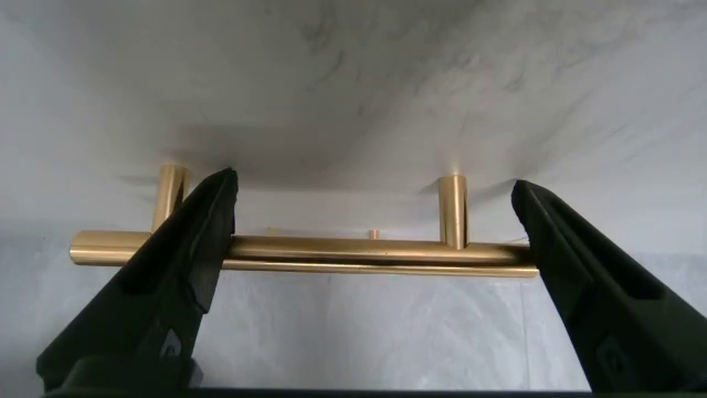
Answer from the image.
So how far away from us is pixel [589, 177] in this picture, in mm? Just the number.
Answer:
169
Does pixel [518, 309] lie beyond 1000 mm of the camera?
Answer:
no
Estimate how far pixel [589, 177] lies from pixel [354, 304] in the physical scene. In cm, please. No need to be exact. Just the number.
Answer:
39
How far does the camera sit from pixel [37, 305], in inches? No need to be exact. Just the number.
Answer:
19
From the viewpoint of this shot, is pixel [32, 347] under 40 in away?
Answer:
yes
